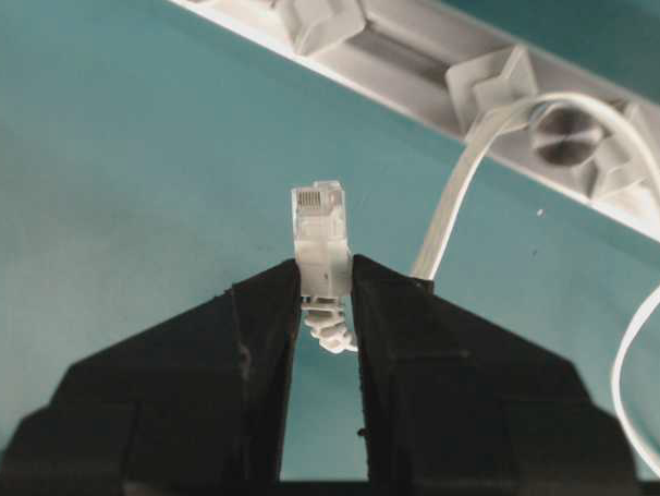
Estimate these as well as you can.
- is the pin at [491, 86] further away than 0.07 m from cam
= yes
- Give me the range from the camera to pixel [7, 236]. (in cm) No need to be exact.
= 27
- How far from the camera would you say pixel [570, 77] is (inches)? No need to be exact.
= 7
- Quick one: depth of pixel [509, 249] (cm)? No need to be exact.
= 22
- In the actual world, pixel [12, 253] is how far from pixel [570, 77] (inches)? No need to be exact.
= 8
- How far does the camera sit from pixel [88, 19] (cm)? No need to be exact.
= 25
